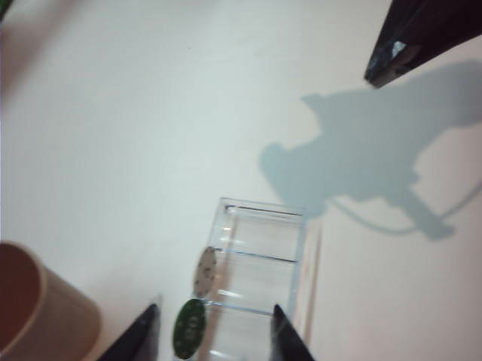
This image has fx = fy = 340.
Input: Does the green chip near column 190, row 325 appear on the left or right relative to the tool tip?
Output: Left.
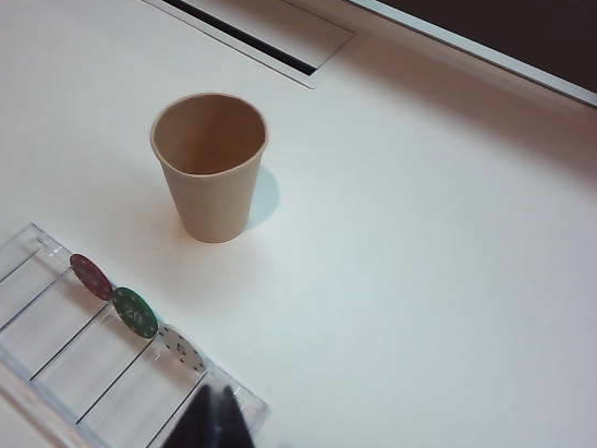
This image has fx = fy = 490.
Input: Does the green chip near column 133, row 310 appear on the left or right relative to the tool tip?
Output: Left.
